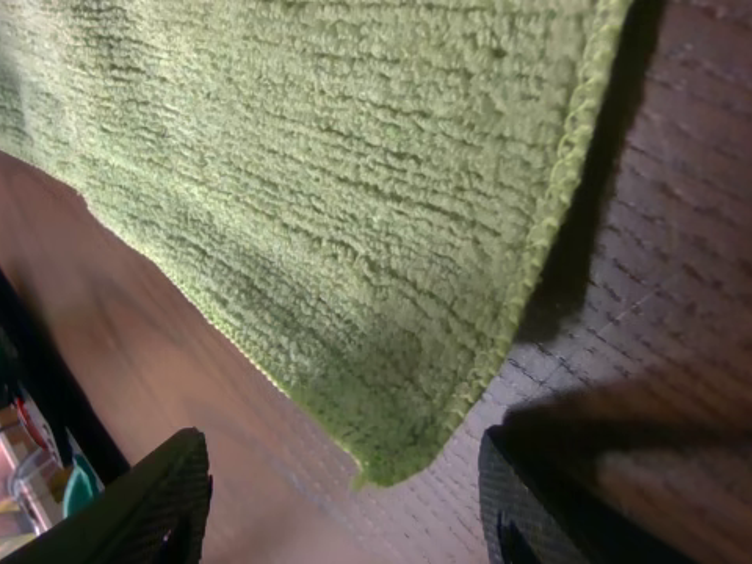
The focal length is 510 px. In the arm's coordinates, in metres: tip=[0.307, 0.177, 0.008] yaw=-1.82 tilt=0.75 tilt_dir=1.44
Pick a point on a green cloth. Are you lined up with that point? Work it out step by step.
Green cloth: at (323, 149)
Where the gripper would land if lowered straight down: (411, 403)
Offset right in the image ≈ -0.023 m
Offset up in the image ≈ 0.051 m
Image right, in the arm's axes = (cos(yaw), sin(yaw)) = (cos(-1.82), sin(-1.82)) = (-0.247, -0.969)
Image up, in the arm's axes = (-sin(yaw), cos(yaw)) = (0.969, -0.247)
Move = offset right × image right + offset up × image up = -0.023 × (-0.247, -0.969) + 0.051 × (0.969, -0.247) = (0.055, 0.010) m
New position = tip + move = (0.307, 0.177) + (0.055, 0.010) = (0.362, 0.187) m
Distance to move = √(0.055² + 0.010²) = 0.056 m
Lined up (within 0.02 m)? 0.056 ≥ 0.02, so no
